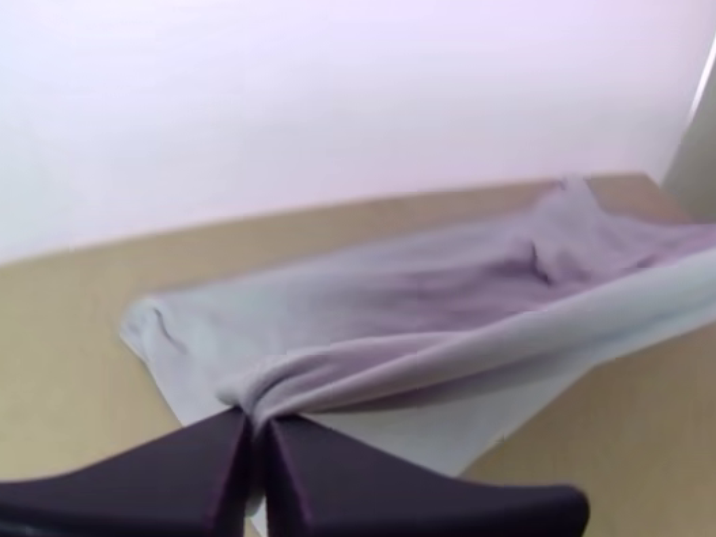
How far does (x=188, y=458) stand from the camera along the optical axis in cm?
6.1

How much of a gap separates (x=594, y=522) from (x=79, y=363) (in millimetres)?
450

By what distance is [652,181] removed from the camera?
79.4 cm

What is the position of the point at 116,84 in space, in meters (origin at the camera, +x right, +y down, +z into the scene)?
(-0.201, -0.165, 0.347)

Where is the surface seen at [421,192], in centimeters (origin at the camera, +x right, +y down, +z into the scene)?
(8.2, -9.5, 58.4)

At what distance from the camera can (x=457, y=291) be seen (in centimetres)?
43.7

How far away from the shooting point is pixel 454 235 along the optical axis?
506 mm

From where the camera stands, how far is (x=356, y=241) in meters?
0.494

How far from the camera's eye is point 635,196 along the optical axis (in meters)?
0.718

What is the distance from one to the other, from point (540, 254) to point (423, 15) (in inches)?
10.93

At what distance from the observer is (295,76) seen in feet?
1.403

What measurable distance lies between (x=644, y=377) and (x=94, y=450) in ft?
1.728

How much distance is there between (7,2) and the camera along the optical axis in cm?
24.6

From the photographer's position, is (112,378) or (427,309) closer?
(112,378)

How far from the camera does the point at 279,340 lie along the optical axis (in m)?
0.378

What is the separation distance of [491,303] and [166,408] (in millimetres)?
299

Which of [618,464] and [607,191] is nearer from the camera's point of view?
[618,464]

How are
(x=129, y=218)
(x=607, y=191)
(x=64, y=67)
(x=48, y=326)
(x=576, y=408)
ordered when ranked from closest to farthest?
(x=64, y=67), (x=48, y=326), (x=576, y=408), (x=129, y=218), (x=607, y=191)

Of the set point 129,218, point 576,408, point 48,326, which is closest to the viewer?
point 48,326

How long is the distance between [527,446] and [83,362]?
37.4cm

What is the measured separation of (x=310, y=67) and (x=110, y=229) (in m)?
0.263

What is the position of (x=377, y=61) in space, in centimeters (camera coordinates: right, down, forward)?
(2.8, -21.3, 45.6)
